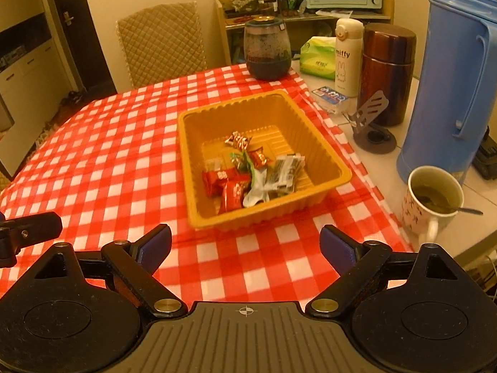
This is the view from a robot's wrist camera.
Give your best guess for how wide the yellow tray @ (269, 117) is. Tell me briefly.
Answer:
It's about 213 mm across.
Camera-to-mug @ (418, 217) range? Tell me briefly.
Answer:
Approximately 281 mm.
What is the distance between the camera and the yellow tray @ (269, 117)? Tell me briefly.
Answer:
The depth is 530 mm.
